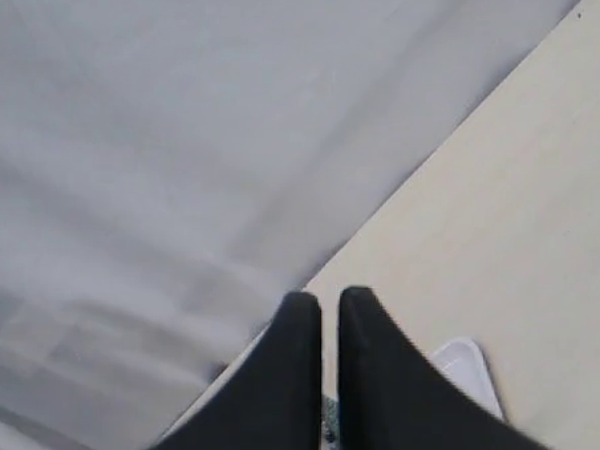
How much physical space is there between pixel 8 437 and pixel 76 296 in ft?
0.871

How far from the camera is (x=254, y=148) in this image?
824mm

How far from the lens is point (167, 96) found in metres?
0.774

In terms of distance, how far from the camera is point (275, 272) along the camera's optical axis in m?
0.931

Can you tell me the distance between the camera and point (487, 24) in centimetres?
77.2

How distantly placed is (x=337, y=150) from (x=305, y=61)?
0.127 metres

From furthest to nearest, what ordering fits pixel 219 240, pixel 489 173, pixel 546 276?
pixel 219 240 → pixel 489 173 → pixel 546 276

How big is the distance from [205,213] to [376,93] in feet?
0.896

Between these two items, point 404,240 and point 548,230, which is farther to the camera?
point 404,240

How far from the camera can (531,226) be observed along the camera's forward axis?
628 millimetres

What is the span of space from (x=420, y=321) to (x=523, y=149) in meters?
0.216

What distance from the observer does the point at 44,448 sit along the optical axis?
1037mm

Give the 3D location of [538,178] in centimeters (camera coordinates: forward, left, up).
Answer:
(65.7, -23.9, 4.7)

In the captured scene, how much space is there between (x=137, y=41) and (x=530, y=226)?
467 mm

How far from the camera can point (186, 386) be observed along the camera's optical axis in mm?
1023

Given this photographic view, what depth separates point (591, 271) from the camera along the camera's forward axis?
1.784 ft

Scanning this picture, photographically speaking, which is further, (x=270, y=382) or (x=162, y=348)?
(x=162, y=348)

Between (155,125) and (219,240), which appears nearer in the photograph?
(155,125)

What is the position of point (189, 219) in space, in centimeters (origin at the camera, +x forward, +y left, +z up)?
(87.0, 14.7, 0.7)

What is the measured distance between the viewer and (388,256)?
80.0cm

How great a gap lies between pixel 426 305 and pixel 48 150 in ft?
1.578

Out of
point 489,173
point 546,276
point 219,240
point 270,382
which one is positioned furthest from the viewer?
point 219,240

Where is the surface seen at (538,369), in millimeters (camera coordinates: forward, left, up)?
(535, -191, -115)
